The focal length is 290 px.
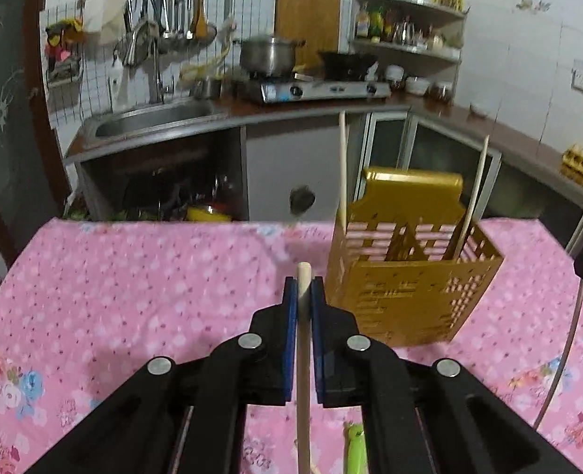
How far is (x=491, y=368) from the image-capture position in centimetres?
25.0

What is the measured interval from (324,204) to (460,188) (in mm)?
1227

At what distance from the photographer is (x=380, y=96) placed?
1.250 meters

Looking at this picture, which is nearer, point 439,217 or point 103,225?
point 439,217

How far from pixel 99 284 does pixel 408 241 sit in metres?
0.382

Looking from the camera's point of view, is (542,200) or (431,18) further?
(431,18)

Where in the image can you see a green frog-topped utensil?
(356, 465)

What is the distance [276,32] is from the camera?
127.1 cm

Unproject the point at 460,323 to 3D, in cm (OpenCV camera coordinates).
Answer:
(18.3, 9.8, 26.8)

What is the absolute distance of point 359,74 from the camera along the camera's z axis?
1.248 meters

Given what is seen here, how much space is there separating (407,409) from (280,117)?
3.408 feet

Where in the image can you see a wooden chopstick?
(303,386)

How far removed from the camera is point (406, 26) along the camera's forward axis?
128.7cm

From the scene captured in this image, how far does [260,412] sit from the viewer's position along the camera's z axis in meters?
0.229

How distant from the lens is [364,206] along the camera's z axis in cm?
26.0

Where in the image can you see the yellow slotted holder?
[411,292]

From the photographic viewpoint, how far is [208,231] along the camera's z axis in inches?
16.60

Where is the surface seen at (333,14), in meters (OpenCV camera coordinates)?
(0.241, -1.313, 1.339)

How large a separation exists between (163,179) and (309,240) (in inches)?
41.23

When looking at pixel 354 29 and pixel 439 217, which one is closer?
pixel 439 217
